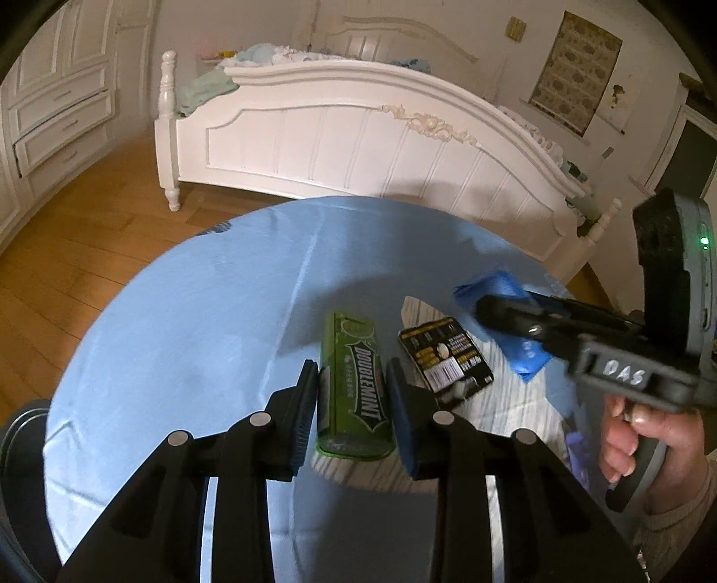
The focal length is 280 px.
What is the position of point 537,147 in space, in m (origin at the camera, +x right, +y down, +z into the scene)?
(0.619, -0.502, 0.662)

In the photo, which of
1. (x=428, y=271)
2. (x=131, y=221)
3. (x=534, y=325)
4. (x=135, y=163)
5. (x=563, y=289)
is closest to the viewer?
(x=534, y=325)

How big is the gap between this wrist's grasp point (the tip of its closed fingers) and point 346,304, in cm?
6.5

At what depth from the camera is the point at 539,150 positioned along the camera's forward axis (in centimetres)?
66.5

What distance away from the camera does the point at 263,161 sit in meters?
0.859

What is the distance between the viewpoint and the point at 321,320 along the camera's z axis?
0.175 metres

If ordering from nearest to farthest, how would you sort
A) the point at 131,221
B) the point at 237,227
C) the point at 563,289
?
the point at 237,227 < the point at 563,289 < the point at 131,221

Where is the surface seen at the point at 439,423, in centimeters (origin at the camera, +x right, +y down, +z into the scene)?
(2.7, 3.8, 7.4)

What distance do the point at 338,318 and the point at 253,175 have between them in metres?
0.958

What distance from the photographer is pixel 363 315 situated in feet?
0.610

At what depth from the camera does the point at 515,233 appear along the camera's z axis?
0.993 metres

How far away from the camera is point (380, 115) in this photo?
0.713 metres

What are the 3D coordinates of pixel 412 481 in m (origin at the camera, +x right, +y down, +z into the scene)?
(0.034, 0.100, 0.124)

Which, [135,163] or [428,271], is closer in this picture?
[428,271]

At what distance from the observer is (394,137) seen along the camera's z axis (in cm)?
77.0

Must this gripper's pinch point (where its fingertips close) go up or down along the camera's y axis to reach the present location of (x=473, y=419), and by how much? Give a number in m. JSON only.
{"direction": "down", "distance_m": 0.045}

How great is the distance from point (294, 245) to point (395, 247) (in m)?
0.088

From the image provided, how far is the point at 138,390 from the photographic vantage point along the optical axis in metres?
0.109

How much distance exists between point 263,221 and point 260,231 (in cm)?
1.2

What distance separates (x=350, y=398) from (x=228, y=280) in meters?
0.118

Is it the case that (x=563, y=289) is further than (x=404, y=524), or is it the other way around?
(x=563, y=289)

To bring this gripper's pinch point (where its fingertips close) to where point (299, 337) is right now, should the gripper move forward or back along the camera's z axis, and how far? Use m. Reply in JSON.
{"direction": "forward", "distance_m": 0.032}

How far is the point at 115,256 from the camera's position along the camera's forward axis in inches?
30.06

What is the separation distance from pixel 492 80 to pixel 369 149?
239.0cm

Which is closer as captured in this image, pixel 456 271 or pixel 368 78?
pixel 456 271

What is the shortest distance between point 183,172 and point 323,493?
1181 millimetres

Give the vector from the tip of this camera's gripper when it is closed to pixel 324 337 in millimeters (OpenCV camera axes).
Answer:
(-13, -15, 5)
